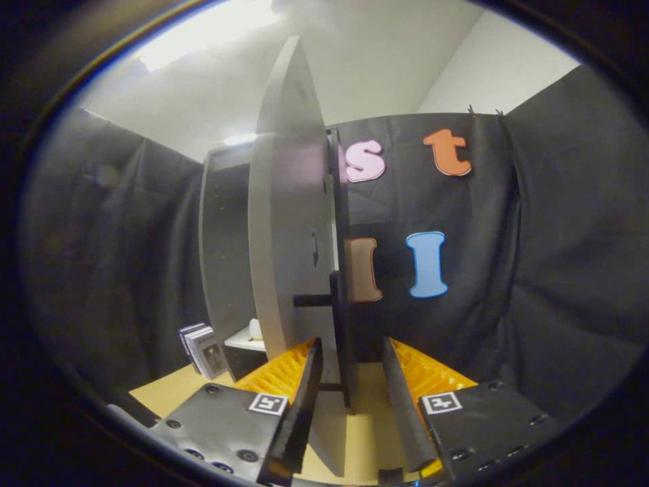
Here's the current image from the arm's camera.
The actual distance between the surface at x=207, y=155 and the surface at x=491, y=178 is close to 102.5 centimetres.
The camera's distance to the surface at x=376, y=191 comes out to 88.7 centimetres.
Between the surface at x=376, y=191 and the surface at x=515, y=205, the distance is 60.3 centimetres.
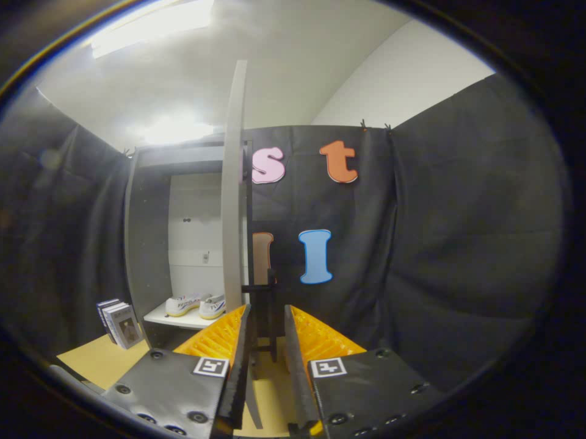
The actual distance between the surface at x=300, y=192 and the surface at x=271, y=77 is close to 165.3 centimetres.
The camera's distance to the surface at x=352, y=234 comes out to 94.9 centimetres.
Between the surface at x=327, y=127 and the surface at x=424, y=259, the distance is 92.6 centimetres.
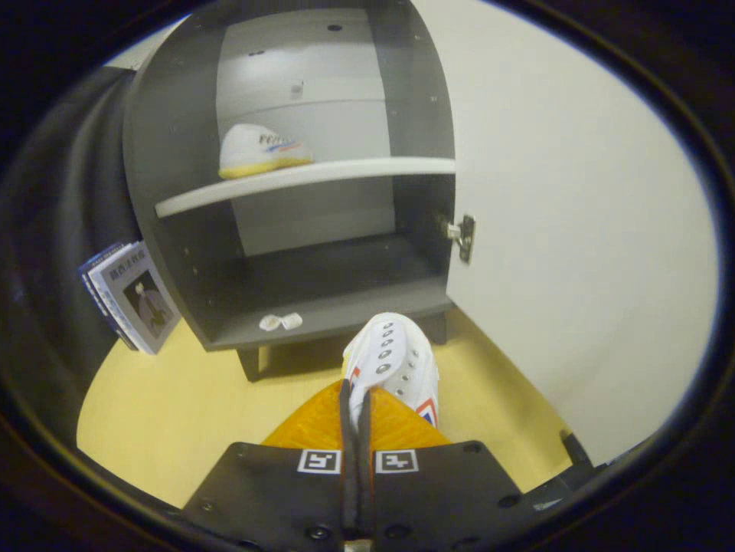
The actual distance between the surface at x=548, y=315 and the surface at x=459, y=149 is close to 21.7 centimetres.
The camera's distance to the surface at x=464, y=319 comes out to 47.7 centimetres.
Between the surface at x=216, y=382 and the surface at x=265, y=185, the distance is 39.0 centimetres.
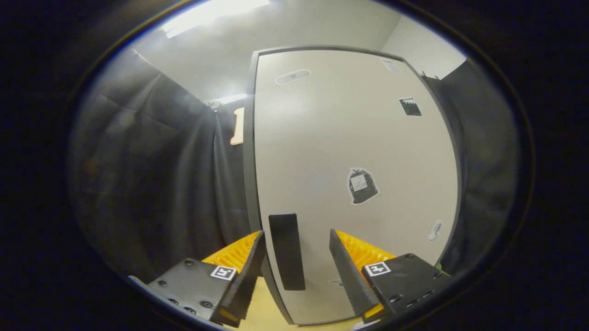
The actual distance between the surface at x=199, y=241 and the surface at x=227, y=177 is close to 45.2 centimetres.
The camera's distance to the surface at x=244, y=219 comes out to 75.1 centimetres.
Between the surface at x=330, y=218 and the surface at x=221, y=125, the distance is 102.8 centimetres.
